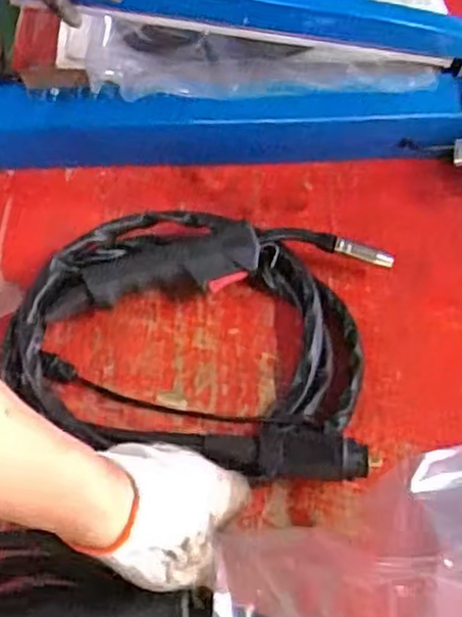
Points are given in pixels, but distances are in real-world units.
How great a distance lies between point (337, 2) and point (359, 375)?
0.32 m

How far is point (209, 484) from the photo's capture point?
500mm

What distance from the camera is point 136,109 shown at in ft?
2.24

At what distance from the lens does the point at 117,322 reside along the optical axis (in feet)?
2.15

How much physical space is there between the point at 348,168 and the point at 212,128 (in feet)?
0.51

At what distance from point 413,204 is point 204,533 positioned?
414mm

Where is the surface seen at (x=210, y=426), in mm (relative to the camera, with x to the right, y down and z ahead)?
(-17, 92, 597)

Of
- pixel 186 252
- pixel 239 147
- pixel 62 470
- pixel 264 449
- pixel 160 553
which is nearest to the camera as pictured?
pixel 62 470

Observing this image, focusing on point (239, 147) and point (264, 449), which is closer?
point (264, 449)

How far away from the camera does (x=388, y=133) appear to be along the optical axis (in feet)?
2.38

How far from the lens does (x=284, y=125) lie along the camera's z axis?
27.63 inches

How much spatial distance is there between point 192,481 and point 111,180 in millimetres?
356

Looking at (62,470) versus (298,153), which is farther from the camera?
(298,153)

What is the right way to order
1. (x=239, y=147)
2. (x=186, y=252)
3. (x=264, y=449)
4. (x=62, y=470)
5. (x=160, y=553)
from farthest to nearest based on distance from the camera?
(x=239, y=147) > (x=186, y=252) > (x=264, y=449) > (x=160, y=553) > (x=62, y=470)

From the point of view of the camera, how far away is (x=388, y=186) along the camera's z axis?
754 millimetres

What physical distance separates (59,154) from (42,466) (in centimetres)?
40.5

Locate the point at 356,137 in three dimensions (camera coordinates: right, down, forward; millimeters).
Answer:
(126, -171, 725)

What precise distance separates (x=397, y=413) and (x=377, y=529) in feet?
0.32

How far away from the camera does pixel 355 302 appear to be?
26.96 inches

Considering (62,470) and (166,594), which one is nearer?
(62,470)

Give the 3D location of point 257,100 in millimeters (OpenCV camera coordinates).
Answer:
(25, -197, 679)

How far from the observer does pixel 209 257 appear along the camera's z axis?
0.64m

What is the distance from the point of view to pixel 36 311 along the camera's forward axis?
1.998 ft
